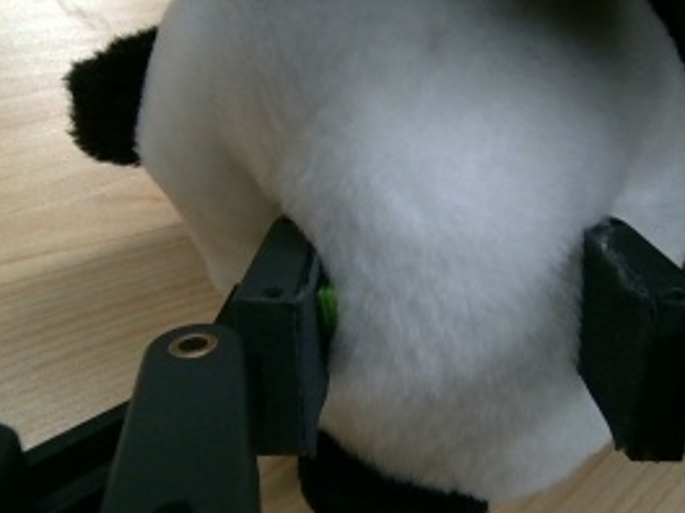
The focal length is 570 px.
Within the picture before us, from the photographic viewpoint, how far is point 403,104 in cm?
8.4

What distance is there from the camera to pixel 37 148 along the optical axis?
187 millimetres

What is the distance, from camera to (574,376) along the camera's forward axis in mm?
88

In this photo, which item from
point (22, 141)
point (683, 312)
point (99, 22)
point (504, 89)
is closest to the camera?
point (683, 312)

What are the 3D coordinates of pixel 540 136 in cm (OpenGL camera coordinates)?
(3.1, 1.9, -8.4)

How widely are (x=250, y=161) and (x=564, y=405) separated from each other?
67mm

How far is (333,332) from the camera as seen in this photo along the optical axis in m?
0.087

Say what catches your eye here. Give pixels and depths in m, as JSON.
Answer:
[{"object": "panda", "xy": [437, 205], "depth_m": 0.082}]

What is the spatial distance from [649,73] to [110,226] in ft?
0.494

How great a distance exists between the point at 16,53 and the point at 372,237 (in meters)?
0.188

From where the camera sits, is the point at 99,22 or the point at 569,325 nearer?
the point at 569,325

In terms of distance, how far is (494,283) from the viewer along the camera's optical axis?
82 mm

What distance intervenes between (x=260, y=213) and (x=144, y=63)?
41 mm

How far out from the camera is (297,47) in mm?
88

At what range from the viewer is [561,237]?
8.4cm

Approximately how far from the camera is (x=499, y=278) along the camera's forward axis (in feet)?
0.270

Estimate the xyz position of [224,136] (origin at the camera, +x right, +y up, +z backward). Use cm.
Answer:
(-2.0, 2.1, -10.0)
